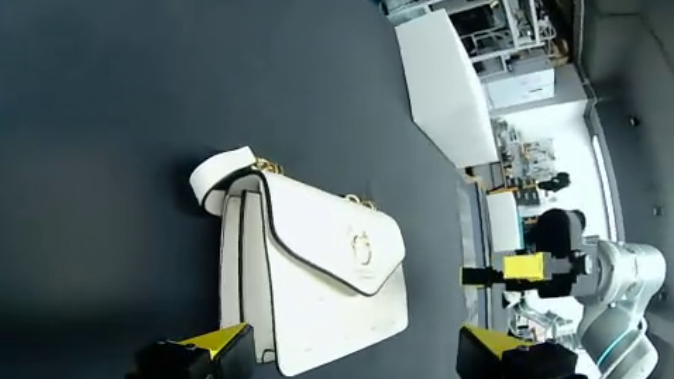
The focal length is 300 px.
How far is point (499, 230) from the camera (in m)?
1.528
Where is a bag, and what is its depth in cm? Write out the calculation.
Pixel: (320, 274)
Endpoints: (289, 178), (328, 363)
Apparent span = sqrt((328 - 289)^2 + (363 - 178)^2) = 189 px
Physical span: about 13.3 cm
Depth = focal length * physical span / apparent span = 300 * 13.3 / 189 = 21.1 cm
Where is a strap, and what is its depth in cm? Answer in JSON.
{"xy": [217, 174], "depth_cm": 17.1}
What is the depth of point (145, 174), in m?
0.159
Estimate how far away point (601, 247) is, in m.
0.306
